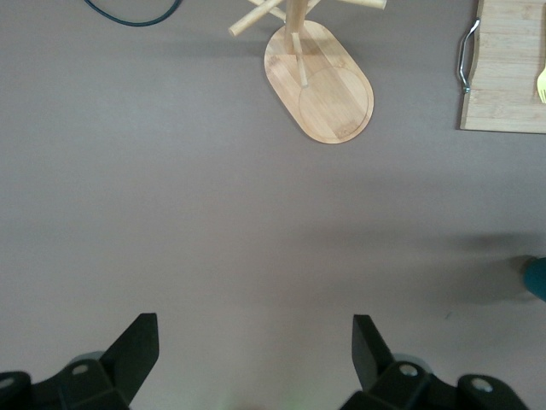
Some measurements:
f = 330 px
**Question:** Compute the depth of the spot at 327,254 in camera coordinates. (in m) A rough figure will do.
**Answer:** 0.63 m

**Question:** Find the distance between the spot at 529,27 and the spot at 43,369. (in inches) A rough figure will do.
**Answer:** 43 in

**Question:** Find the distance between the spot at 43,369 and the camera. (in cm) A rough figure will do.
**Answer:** 68 cm

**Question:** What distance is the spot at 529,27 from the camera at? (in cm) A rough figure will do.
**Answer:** 54 cm

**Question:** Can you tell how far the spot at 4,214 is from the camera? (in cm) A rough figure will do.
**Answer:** 61 cm

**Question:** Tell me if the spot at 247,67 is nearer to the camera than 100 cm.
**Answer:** yes

